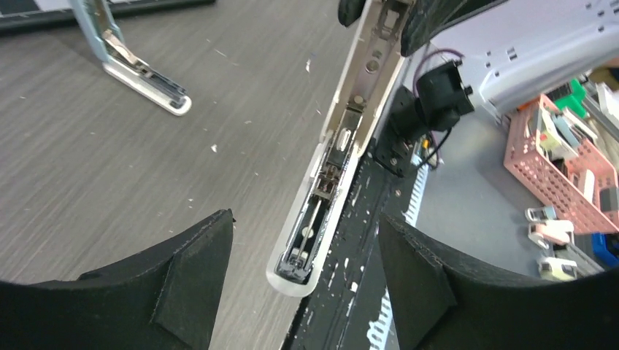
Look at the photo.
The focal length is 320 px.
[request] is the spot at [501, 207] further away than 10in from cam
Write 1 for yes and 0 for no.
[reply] 1
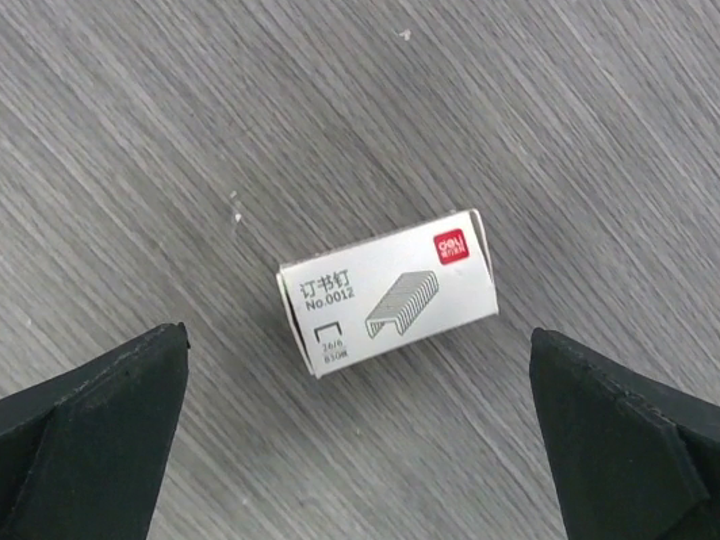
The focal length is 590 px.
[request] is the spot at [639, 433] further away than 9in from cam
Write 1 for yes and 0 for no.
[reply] 0
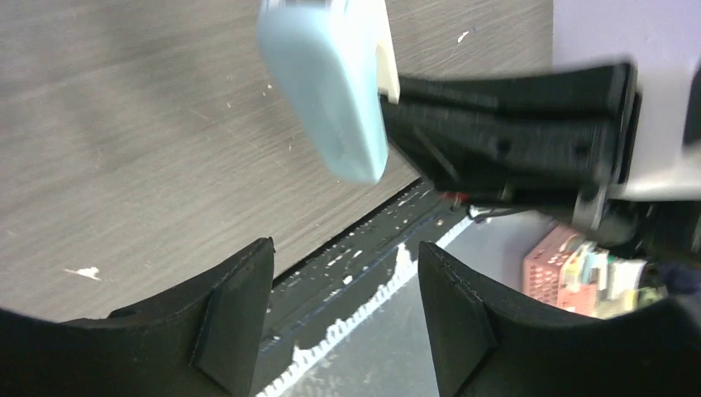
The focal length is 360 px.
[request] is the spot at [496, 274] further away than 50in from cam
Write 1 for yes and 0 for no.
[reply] 0
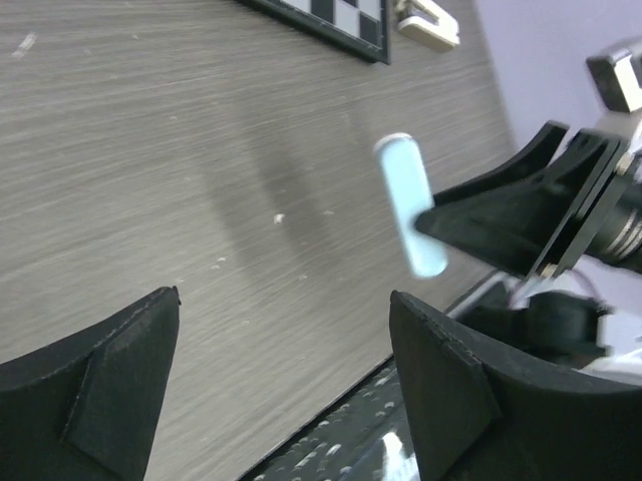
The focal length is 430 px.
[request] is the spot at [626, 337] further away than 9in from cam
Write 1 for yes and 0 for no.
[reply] 1
